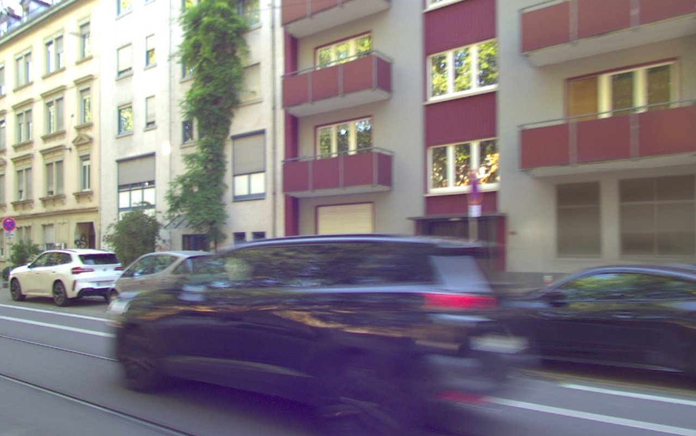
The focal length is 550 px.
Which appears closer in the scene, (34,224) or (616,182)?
(616,182)

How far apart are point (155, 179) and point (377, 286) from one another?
2097 cm

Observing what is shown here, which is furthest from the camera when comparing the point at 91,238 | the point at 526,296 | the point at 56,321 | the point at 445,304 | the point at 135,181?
the point at 91,238

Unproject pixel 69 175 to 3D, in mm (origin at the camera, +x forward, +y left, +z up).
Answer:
(27461, 14826, 2244)

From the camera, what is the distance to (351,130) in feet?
60.6

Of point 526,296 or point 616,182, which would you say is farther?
point 616,182

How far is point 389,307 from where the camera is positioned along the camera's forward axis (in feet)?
13.4

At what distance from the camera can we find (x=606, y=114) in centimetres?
1451

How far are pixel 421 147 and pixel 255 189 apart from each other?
6486 mm

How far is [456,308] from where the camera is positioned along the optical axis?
3.82m

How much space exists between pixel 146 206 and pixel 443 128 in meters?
11.9

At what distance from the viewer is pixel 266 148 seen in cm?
1979

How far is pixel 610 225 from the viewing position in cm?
1433

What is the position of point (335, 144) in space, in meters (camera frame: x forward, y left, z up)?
(18.86, 0.46, 2.43)

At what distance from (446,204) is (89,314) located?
34.5 feet

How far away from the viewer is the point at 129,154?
24.5 m

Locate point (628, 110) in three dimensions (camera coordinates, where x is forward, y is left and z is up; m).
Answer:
(13.09, -6.05, 2.26)

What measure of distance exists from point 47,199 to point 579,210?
2645 centimetres

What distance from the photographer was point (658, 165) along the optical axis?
45.2 feet

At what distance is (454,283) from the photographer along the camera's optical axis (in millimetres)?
3848

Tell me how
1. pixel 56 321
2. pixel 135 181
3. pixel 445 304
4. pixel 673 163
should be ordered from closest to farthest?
pixel 445 304 < pixel 56 321 < pixel 673 163 < pixel 135 181

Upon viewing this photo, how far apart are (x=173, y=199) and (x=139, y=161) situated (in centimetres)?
548

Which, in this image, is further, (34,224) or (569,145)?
(34,224)
